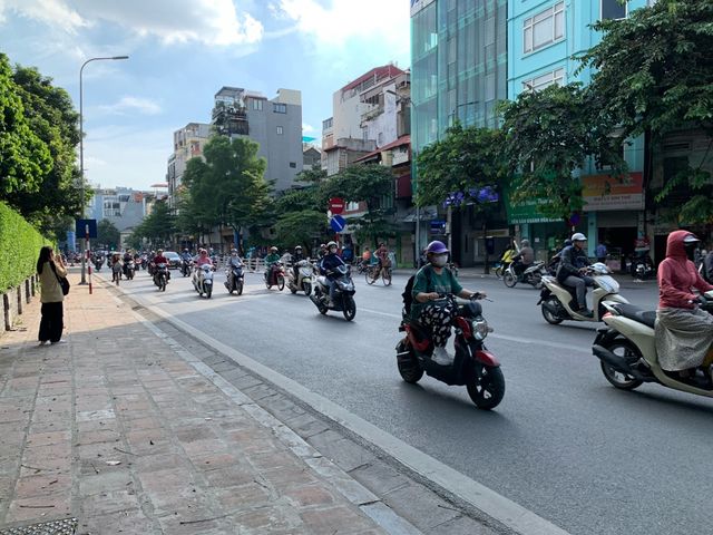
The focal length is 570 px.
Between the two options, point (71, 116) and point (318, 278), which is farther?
point (71, 116)

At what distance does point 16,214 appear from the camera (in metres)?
13.9

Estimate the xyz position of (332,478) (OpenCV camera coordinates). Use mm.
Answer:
(-161, 1421, 3859)

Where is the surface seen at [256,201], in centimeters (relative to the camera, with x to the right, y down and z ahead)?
(-943, -627, 5425)

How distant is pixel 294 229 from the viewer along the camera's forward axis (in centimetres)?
4419

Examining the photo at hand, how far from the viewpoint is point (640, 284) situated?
20250 mm

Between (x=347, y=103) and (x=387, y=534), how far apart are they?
66127 mm

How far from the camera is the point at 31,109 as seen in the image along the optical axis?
2444 cm

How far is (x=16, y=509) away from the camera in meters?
3.32

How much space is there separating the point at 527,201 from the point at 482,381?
25764 millimetres

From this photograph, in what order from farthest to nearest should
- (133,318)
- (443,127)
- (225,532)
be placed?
1. (443,127)
2. (133,318)
3. (225,532)

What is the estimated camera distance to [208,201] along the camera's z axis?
186ft

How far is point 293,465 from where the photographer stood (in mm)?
4031

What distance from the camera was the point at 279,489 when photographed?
11.8 ft

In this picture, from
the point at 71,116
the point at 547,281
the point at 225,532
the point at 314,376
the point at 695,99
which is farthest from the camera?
the point at 71,116

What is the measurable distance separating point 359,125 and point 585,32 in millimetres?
38367

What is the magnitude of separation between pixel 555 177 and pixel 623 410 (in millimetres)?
18540

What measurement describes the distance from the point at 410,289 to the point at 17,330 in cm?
856

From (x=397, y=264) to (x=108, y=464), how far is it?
37.9 meters

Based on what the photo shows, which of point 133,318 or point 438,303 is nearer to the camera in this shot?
point 438,303

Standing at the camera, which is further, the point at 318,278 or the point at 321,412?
the point at 318,278

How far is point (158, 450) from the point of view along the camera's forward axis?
4266 millimetres

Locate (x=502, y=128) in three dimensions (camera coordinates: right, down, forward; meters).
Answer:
(6.26, -5.93, 24.52)
